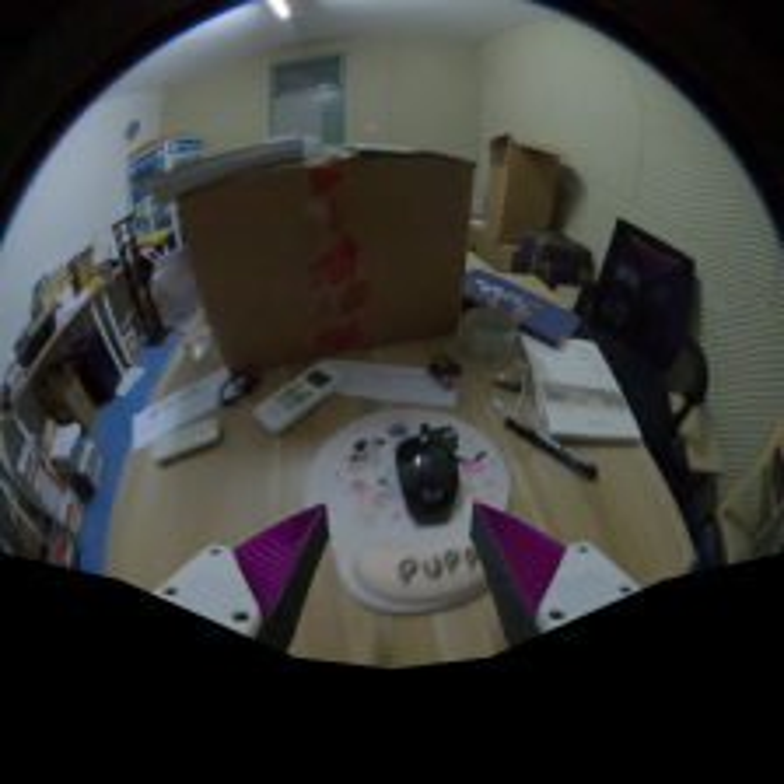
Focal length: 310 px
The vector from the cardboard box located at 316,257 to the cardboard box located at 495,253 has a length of 190.4 cm.
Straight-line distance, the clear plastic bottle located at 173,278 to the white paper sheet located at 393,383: 42.7 cm.
